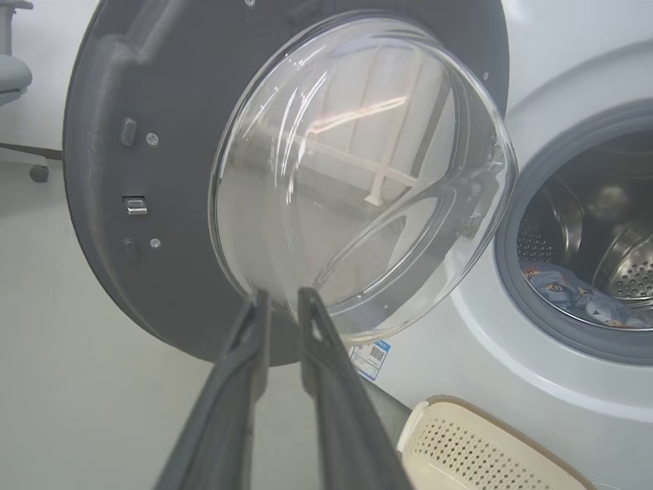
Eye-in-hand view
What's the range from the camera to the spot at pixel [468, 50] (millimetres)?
277
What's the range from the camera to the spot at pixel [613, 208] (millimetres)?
667
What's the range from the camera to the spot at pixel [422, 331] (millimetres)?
596
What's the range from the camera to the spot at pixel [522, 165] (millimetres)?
458
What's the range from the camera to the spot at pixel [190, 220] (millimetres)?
208
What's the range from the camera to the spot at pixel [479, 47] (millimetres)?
287
